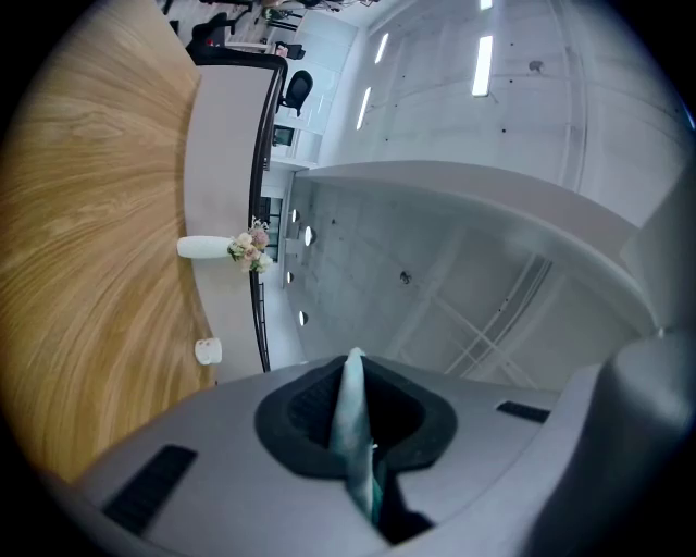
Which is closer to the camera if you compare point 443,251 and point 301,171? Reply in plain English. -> The closer one is point 443,251.
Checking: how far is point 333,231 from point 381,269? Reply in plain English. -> Straight line: 2.49 meters.
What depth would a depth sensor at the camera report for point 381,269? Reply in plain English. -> About 3.65 meters from the camera.
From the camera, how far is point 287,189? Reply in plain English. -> Looks like 6.13 meters.
